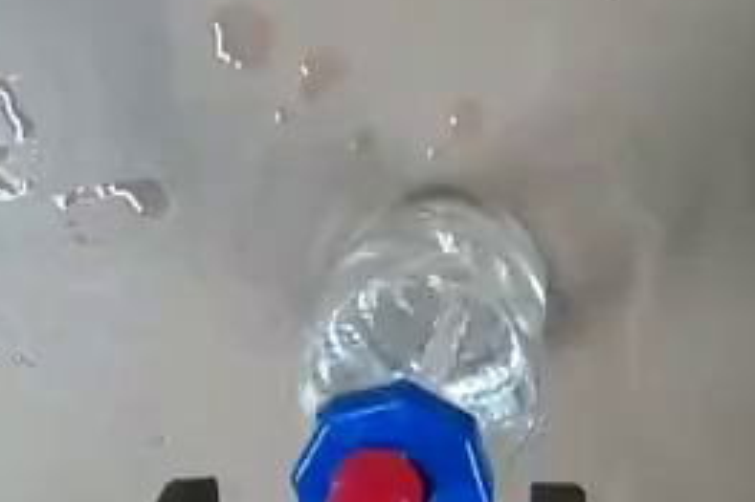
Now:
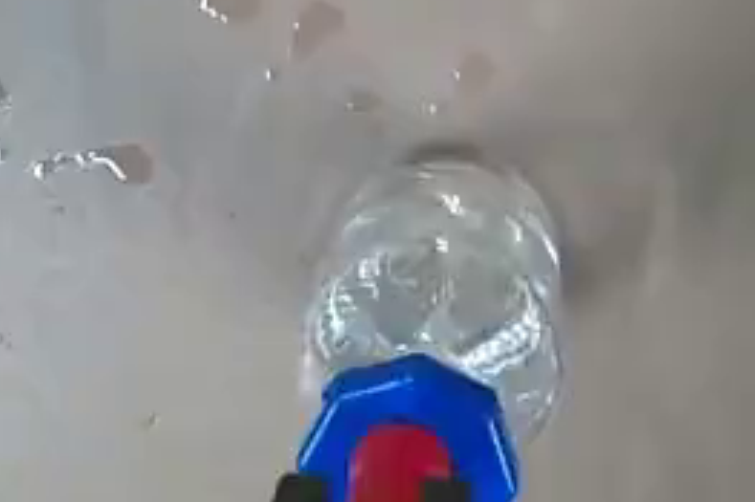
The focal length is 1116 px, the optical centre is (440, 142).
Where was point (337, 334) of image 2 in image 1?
[336, 360]
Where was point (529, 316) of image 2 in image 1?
[512, 349]
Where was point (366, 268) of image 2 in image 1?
[364, 300]
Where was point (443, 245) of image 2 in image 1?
[434, 280]
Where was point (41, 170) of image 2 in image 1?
[64, 202]
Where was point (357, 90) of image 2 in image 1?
[360, 133]
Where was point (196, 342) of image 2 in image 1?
[205, 366]
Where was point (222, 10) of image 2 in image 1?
[236, 55]
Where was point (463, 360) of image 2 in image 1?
[450, 387]
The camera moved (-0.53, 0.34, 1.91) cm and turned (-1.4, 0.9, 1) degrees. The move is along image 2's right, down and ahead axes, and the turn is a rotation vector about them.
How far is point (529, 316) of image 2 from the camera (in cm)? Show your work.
In image 1: (512, 349)
Lens distortion: small
Without the rotation = (512, 349) rotated by (1.4, -0.9, -1) degrees = (497, 320)
Shift in x = 497 - 529 = -32 px
Pixels from centre = 497 - 440 = 57 px
Depth = (focal length · move right - pixels from centre · move ahead) / shift = (1116 · (-0.53) - 57 · 1.91) / (-32) = (-591.48 - 108.87) / (-32) = -700.35 / (-32) = 21.9 cm
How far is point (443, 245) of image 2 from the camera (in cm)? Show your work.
In image 1: (434, 280)
Lens distortion: small
Without the rotation = (434, 280) rotated by (1.4, -0.9, -1) degrees = (419, 253)
Shift in x = 419 - 443 = -24 px
Pixels from centre = 419 - 440 = -21 px
Depth = (focal length · move right - pixels from centre · move ahead) / shift = (1116 · (-0.53) - (-21) · 1.91) / (-24) = (-591.48 - (-40.11)) / (-24) = -551.37 / (-24) = 23.0 cm
